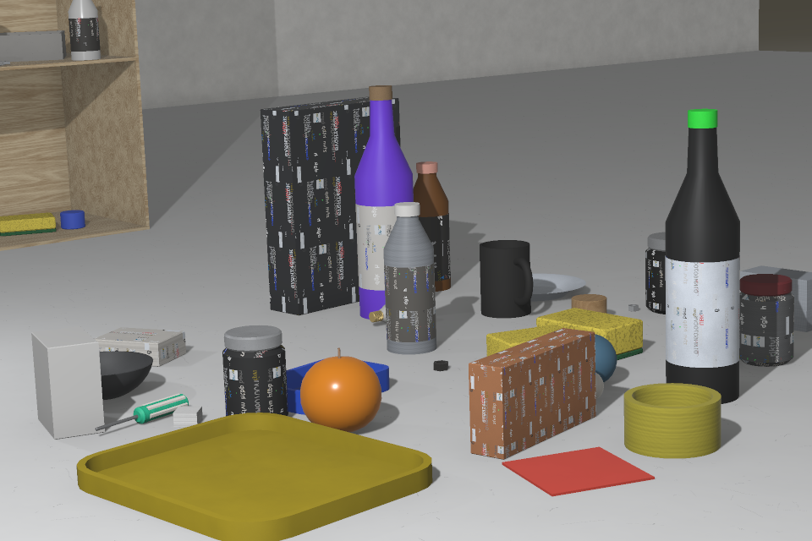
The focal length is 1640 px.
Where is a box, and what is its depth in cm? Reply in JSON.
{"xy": [531, 392], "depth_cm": 156.0}
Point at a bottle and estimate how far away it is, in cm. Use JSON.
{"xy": [378, 197], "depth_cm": 210.1}
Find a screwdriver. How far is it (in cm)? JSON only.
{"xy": [153, 410], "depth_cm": 169.2}
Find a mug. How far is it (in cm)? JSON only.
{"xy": [505, 279], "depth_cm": 211.1}
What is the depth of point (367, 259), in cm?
212.5
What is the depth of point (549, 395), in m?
1.586
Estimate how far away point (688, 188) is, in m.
1.672
